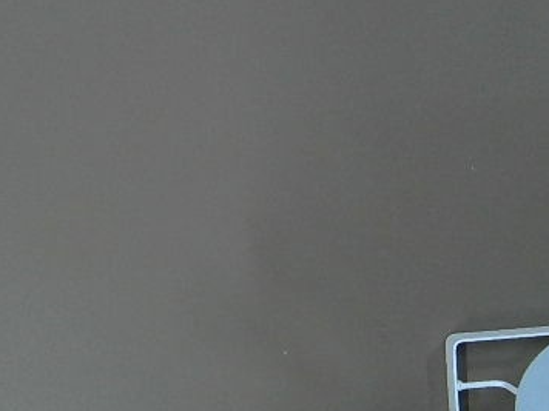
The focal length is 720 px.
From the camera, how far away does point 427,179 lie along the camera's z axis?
16.45 inches

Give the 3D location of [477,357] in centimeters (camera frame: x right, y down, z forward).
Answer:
(11.6, 8.8, 42.5)

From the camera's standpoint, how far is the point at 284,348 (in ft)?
1.367

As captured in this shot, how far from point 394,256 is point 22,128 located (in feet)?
0.738

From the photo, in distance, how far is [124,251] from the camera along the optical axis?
408 mm

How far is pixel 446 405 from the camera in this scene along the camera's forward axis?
42.5 cm

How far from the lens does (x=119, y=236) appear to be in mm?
407

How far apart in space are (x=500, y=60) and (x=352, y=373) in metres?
0.194

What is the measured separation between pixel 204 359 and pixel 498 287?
17.3 centimetres

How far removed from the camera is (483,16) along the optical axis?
1.366 feet

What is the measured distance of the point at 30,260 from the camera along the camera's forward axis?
1.327ft

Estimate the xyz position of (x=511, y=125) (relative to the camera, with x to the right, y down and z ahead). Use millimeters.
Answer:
(131, -44, 420)

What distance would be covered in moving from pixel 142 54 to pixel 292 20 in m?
0.086

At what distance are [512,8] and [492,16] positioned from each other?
1.2 cm

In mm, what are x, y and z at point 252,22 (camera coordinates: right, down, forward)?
(-13, -103, 408)

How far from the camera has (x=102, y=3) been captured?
1.317 feet

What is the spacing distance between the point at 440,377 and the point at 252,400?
0.358ft

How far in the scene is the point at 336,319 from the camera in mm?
418
